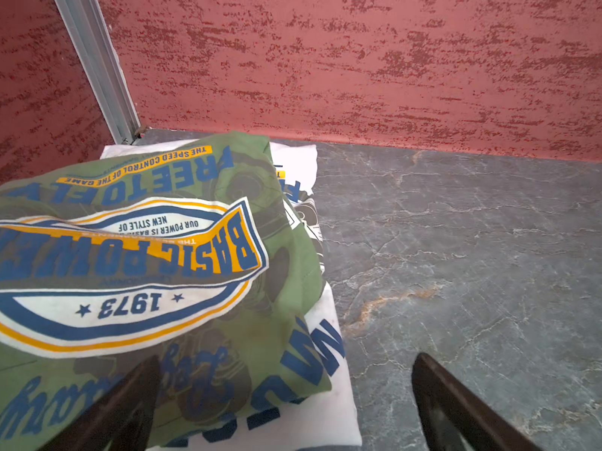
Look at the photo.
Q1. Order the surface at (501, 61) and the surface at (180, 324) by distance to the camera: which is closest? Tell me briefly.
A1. That would be the surface at (180, 324).

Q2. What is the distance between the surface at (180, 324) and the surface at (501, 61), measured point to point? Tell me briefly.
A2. Around 487 mm.

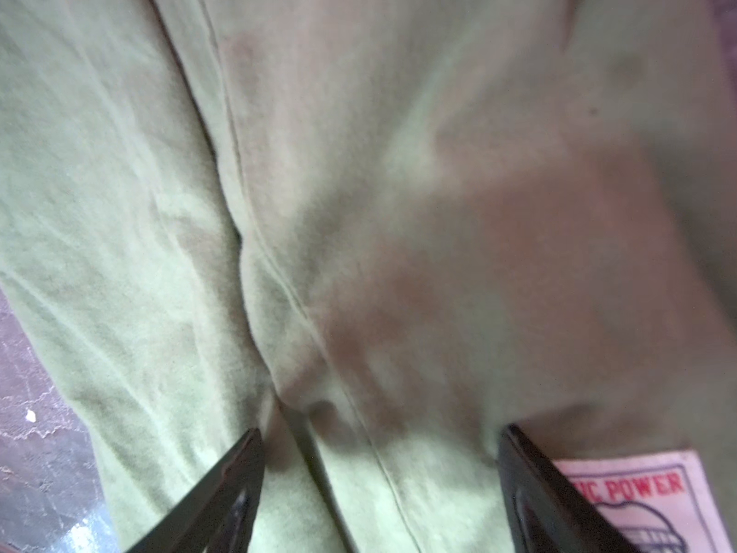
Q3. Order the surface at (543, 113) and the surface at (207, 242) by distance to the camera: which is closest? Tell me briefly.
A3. That would be the surface at (543, 113).

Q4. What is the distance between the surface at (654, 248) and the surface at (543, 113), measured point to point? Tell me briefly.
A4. Around 40 mm.

